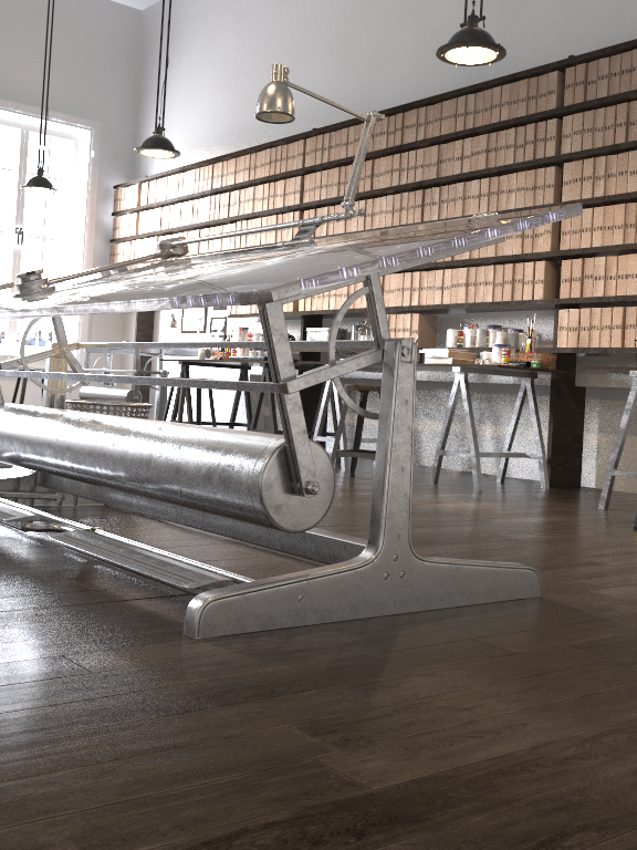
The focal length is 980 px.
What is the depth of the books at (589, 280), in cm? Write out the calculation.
Edge pixels: (589, 257), (587, 297)
Physical size ≈ 22.2 cm
Apparent size = √((589 - 587)² + (297 - 257)²) = 40 px
Depth = focal length · physical size / apparent size = 980 · 22.2 / 40 = 543.9 cm
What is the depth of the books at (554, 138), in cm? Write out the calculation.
Edge pixels: (554, 118), (552, 156)
Physical size ≈ 21.8 cm
Apparent size = √((554 - 552)² + (156 - 118)²) = 38 px
Depth = focal length · physical size / apparent size = 980 · 21.8 / 38 = 562.2 cm
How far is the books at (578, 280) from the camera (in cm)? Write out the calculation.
Edge pixels: (577, 258), (576, 297)
Physical size ≈ 22.0 cm
Apparent size = √((577 - 576)² + (297 - 258)²) = 39 px
Depth = focal length · physical size / apparent size = 980 · 22.0 / 39 = 552.8 cm
